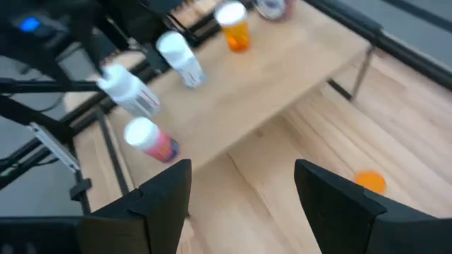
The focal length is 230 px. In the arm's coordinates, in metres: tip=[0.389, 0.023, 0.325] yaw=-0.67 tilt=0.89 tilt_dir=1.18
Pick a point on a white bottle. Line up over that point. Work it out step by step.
White bottle: pixel (128, 91)
Going straight down, the gripper lands at: (293, 225)
Error right in the image ≈ -0.187 m
Error up in the image ≈ 0.159 m
Image right, in the arm's axes = (cos(yaw), sin(yaw)) = (cos(-0.67), sin(-0.67)) = (0.784, -0.621)
Image up, in the arm's axes = (-sin(yaw), cos(yaw)) = (0.621, 0.784)
Move = error right × image right + error up × image up = -0.187 × (0.784, -0.621) + 0.159 × (0.621, 0.784) = (-0.048, 0.241) m
Goal = tip + move = (0.389, 0.023) + (-0.048, 0.241) = (0.341, 0.264) m
Distance to move = √((-0.048)² + 0.241²) = 0.246 m
Lined up before the move (within 0.02 m)? 0.246 ≥ 0.02, so no
